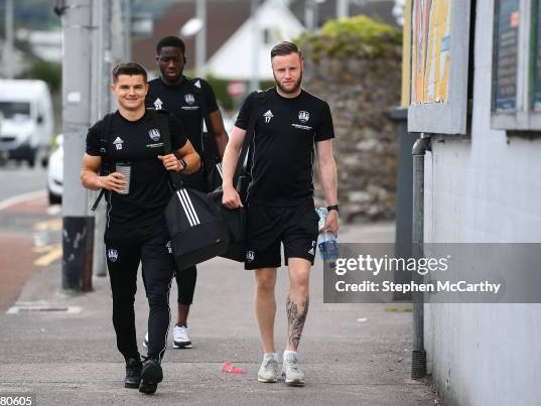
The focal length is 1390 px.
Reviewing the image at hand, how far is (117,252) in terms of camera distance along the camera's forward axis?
752cm

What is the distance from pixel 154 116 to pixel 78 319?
350cm

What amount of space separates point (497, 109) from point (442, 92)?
126 centimetres

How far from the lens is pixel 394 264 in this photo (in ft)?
31.8

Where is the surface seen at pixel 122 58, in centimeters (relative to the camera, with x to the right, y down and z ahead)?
(-170, -166, 1604)

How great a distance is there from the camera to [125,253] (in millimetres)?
7526

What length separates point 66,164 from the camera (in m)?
12.3

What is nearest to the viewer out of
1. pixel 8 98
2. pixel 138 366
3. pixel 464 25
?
pixel 464 25

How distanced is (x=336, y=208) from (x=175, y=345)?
1888 mm

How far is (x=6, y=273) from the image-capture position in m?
14.1

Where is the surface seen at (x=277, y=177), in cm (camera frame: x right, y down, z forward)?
(4, -14, 763)

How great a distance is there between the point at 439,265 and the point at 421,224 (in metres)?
0.70

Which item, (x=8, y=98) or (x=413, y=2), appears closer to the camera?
(x=413, y=2)

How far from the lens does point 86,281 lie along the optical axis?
40.0 ft

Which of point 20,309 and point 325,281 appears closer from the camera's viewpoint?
point 325,281

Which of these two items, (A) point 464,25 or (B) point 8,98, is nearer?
(A) point 464,25

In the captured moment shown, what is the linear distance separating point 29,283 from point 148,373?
6015 millimetres

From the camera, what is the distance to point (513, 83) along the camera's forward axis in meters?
5.34

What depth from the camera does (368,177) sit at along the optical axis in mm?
18283

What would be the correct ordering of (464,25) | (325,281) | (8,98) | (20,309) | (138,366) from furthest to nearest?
(8,98), (20,309), (325,281), (138,366), (464,25)

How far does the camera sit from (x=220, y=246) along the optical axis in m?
7.51

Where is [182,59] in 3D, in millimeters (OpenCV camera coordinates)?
(-564, -920, 8967)

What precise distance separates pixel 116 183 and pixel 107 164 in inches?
7.0
